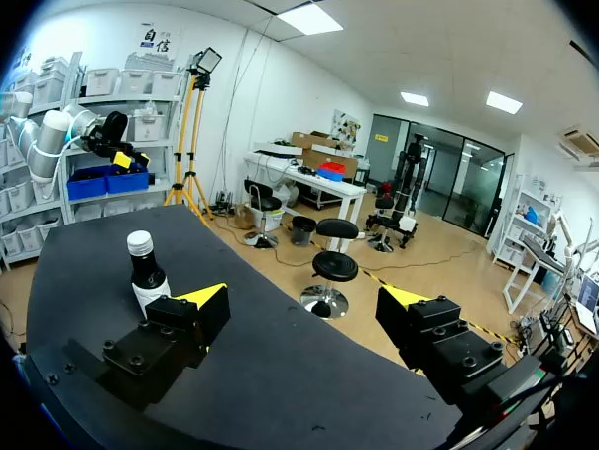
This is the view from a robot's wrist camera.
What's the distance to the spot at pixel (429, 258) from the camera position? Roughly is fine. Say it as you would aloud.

Two hundred forty centimetres.

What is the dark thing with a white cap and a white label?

It is a bottle.

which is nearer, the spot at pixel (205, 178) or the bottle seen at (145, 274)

The bottle seen at (145, 274).

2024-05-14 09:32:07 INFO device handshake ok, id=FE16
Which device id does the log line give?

FE16

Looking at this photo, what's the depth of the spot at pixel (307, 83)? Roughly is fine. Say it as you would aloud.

Two hundred ninety-six centimetres.

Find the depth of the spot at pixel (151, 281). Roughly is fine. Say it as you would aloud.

Twenty-eight centimetres.

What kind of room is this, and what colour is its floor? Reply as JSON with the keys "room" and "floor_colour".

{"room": "lab or workshop", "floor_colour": "tan"}

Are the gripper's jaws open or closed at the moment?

Open

